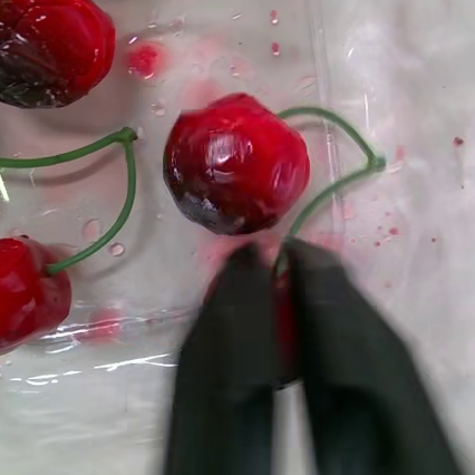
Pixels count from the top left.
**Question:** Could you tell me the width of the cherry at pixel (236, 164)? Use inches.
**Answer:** 1.2 inches.

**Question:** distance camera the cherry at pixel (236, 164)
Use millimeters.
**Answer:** 87 millimeters.

